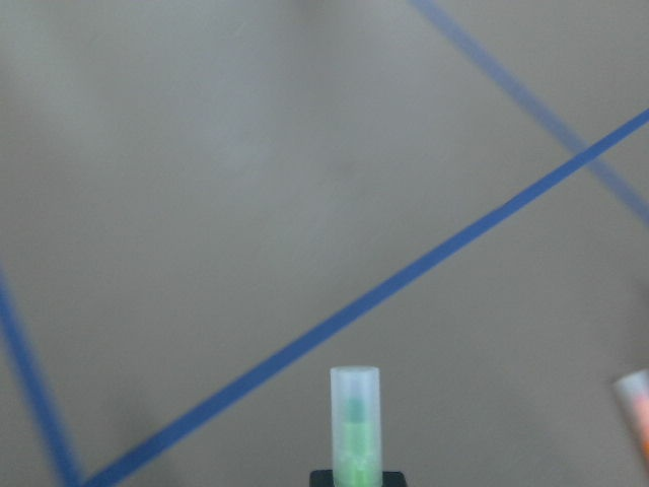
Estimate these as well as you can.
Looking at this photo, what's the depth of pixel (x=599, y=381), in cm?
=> 33.8 cm
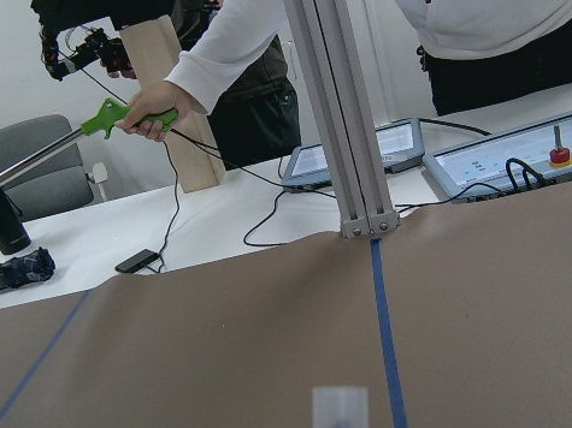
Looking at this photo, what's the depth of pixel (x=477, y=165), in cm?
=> 95.6 cm
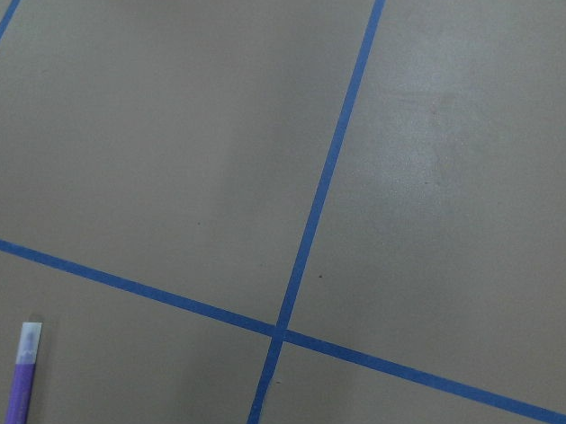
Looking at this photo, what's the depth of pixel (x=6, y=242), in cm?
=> 40.1 cm
